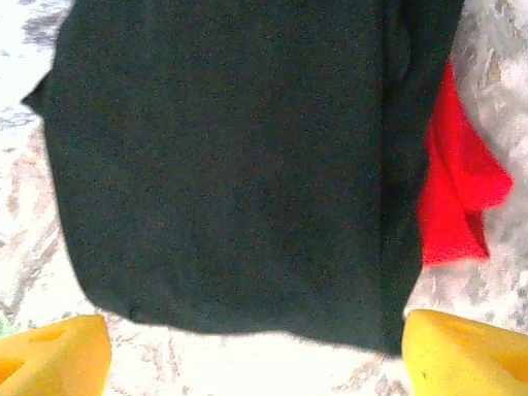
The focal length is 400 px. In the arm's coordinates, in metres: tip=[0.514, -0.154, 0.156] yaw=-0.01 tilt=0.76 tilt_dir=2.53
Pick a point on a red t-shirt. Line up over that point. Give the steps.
Red t-shirt: pixel (455, 194)
Spot straight below the gripper: (376, 264)
Gap right in the picture ≈ 0.020 m
Gap up in the picture ≈ 0.024 m
Picture right, in the arm's axes = (cos(yaw), sin(yaw)) = (cos(-0.01), sin(-0.01)) = (1.000, -0.010)
Picture up, in the arm's axes = (-sin(yaw), cos(yaw)) = (0.010, 1.000)
Move = gap right × picture right + gap up × picture up = 0.020 × (1.000, -0.010) + 0.024 × (0.010, 1.000) = (0.020, 0.024) m
New position = tip + move = (0.514, -0.154) + (0.020, 0.024) = (0.534, -0.130) m
Distance to move = √(0.020² + 0.024²) = 0.031 m
Lined up to begin with (within 0.02 m)? 0.031 ≥ 0.02, so no
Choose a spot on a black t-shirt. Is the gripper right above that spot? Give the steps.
Black t-shirt: pixel (231, 127)
Spot straight below the gripper: (376, 264)
Gap right in the picture ≈ -0.069 m
Gap up in the picture ≈ 0.056 m
Picture right, in the arm's axes = (cos(yaw), sin(yaw)) = (cos(-0.01), sin(-0.01)) = (1.000, -0.010)
Picture up, in the arm's axes = (-sin(yaw), cos(yaw)) = (0.010, 1.000)
Move = gap right × picture right + gap up × picture up = -0.069 × (1.000, -0.010) + 0.056 × (0.010, 1.000) = (-0.068, 0.057) m
New position = tip + move = (0.514, -0.154) + (-0.068, 0.057) = (0.446, -0.097) m
Distance to move = √((-0.068)² + 0.057²) = 0.089 m
Lined up (within 0.02 m)? 0.089 ≥ 0.02, so no
